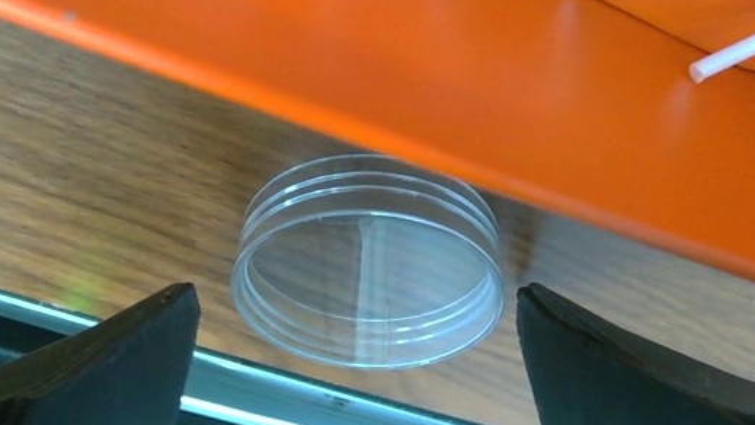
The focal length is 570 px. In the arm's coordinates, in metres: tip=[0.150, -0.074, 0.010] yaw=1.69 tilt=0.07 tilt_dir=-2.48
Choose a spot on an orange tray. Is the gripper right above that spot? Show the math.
Orange tray: at (268, 31)
Spot straight below the gripper: (355, 276)
Gap right in the image ≈ -0.003 m
Gap up in the image ≈ 0.099 m
Image right, in the arm's axes = (cos(yaw), sin(yaw)) = (cos(1.69), sin(1.69)) = (-0.119, 0.993)
Image up, in the arm's axes = (-sin(yaw), cos(yaw)) = (-0.993, -0.119)
Move = gap right × image right + gap up × image up = -0.003 × (-0.119, 0.993) + 0.099 × (-0.993, -0.119) = (-0.098, -0.015) m
Goal = tip + move = (0.150, -0.074) + (-0.098, -0.015) = (0.052, -0.089) m
Length of the move = √((-0.098)² + (-0.015)²) = 0.099 m
Lined up (within 0.02 m)? 0.099 ≥ 0.02, so no
